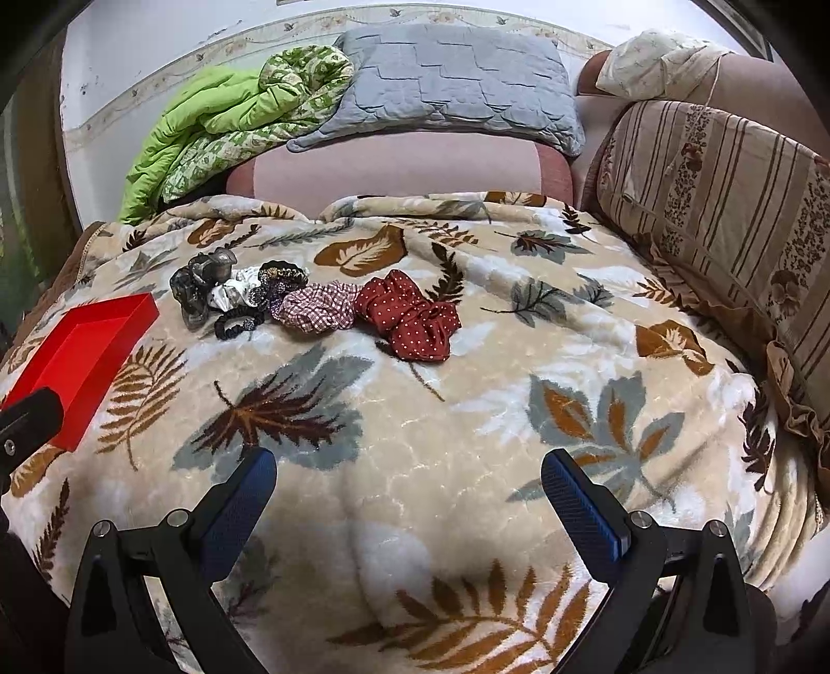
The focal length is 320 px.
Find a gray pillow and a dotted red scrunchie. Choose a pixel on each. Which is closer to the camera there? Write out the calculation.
Gray pillow: pixel (451, 97), depth ≈ 49.7 cm
Dotted red scrunchie: pixel (419, 326), depth ≈ 26.5 cm
Depths: 26.5 < 49.7
Closer: dotted red scrunchie
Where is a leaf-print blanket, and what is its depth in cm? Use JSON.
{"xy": [407, 541], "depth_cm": 15.7}
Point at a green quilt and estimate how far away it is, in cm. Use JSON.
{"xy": [229, 115], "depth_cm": 47.9}
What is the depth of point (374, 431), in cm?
21.0
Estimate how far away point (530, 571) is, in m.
0.138
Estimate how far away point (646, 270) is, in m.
0.405
